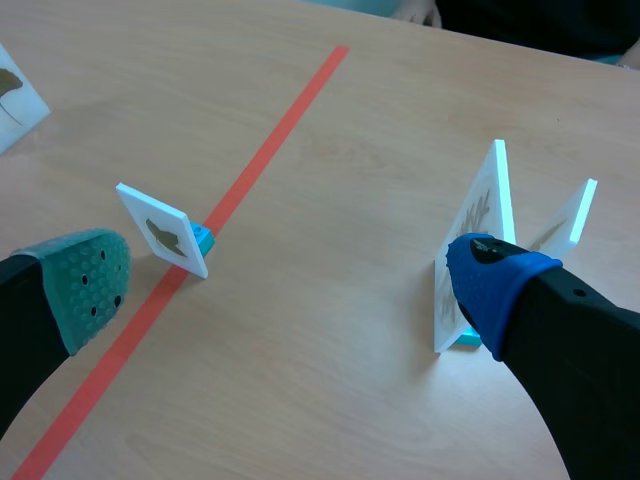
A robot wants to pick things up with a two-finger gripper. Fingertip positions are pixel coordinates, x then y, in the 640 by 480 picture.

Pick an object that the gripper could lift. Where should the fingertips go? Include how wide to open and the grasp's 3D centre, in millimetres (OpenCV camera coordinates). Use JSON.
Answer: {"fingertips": [[121, 215], [206, 233]], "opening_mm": 77, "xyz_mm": [-133, -11, 317]}

